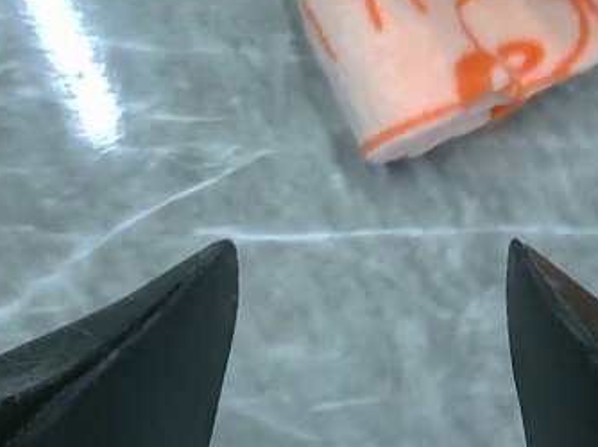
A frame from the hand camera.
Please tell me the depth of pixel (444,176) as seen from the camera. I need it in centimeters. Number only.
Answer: 31.3
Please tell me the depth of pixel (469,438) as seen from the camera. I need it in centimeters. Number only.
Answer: 32.2
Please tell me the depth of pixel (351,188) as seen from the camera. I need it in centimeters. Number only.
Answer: 31.4
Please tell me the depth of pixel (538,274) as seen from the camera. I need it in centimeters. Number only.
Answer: 11.9
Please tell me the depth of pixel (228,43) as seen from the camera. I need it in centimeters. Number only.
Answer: 30.9
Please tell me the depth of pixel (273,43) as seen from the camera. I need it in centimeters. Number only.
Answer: 30.9
